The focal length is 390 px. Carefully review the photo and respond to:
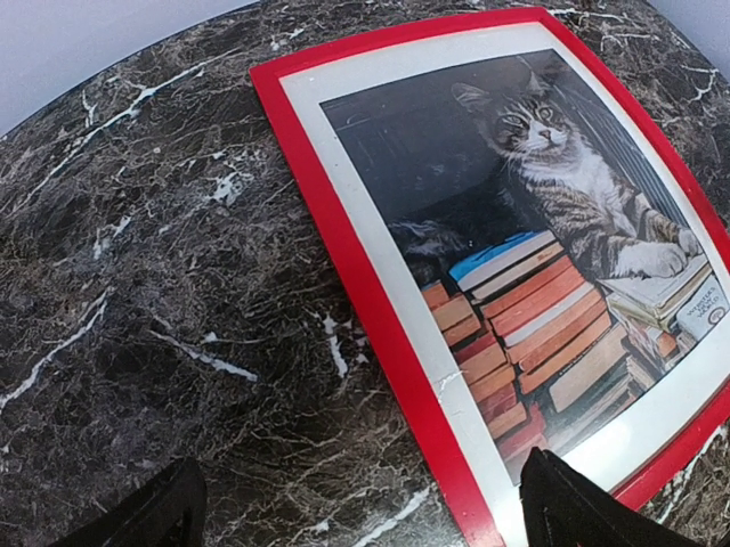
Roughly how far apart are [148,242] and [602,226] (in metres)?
0.342

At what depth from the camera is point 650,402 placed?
0.690 ft

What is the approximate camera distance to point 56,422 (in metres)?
0.220

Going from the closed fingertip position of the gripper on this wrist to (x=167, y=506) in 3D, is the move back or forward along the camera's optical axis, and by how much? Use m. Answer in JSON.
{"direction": "back", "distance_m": 0.021}

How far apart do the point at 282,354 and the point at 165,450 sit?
4.07 inches

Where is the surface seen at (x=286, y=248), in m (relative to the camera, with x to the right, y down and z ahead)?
(-0.046, -0.018, 0.262)

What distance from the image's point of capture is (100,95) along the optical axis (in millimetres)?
325

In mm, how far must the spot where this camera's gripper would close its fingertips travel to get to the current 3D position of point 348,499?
142

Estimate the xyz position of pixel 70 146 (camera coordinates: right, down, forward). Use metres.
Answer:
(-0.283, -0.128, 0.303)

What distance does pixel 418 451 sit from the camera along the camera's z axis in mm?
218

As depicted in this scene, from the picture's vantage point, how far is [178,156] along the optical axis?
0.954ft

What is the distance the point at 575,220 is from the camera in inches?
9.99

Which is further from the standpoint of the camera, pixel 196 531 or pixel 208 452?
pixel 208 452

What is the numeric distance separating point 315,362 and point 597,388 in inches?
7.29

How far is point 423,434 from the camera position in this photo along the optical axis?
21.1cm

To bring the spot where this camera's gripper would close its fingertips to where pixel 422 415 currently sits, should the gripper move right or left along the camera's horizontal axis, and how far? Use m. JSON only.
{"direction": "right", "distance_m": 0.037}

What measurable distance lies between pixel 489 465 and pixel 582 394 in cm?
7.6

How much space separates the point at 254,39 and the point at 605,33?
16.66 inches

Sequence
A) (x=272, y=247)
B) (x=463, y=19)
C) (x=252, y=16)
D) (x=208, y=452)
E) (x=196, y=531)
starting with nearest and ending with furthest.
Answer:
(x=196, y=531) → (x=208, y=452) → (x=272, y=247) → (x=463, y=19) → (x=252, y=16)

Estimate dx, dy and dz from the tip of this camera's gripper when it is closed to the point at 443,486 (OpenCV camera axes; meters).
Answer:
(0.049, 0.069, 0.109)

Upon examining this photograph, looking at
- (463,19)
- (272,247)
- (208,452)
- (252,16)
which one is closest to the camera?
(208,452)

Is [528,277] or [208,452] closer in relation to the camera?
[208,452]

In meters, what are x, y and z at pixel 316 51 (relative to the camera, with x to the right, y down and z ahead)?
(-0.034, -0.199, 0.310)

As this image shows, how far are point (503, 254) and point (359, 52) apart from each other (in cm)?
21.7

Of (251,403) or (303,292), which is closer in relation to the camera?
(251,403)

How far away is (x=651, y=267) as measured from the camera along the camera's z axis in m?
0.242

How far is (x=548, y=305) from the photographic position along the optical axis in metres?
0.233
